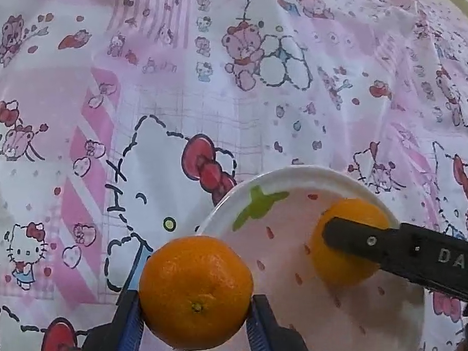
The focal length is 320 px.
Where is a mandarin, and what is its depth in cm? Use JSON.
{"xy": [196, 287], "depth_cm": 10.7}
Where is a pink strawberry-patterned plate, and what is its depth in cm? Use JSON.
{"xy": [367, 327], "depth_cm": 21.7}
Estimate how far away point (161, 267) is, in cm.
11.4
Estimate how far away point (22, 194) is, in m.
0.173
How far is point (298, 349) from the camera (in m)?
0.084
